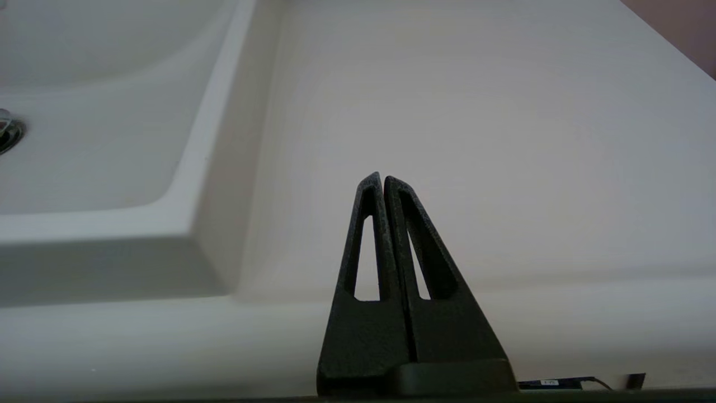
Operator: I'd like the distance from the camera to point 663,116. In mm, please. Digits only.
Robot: 284
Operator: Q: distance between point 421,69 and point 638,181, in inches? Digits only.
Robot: 7.8
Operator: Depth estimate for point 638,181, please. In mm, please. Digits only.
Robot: 244
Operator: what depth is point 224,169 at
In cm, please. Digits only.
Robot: 20.0
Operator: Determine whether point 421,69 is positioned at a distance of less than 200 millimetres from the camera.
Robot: no
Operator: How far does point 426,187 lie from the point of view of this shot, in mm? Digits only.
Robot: 248
